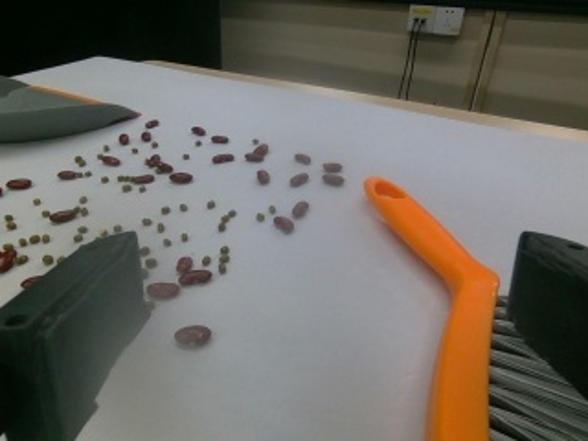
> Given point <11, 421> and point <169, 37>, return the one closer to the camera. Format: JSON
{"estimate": "point <11, 421>"}
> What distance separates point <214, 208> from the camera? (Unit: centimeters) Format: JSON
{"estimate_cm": 25.4}
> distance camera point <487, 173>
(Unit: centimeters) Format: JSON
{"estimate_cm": 29.9}
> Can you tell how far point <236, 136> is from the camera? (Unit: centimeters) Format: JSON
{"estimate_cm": 35.6}
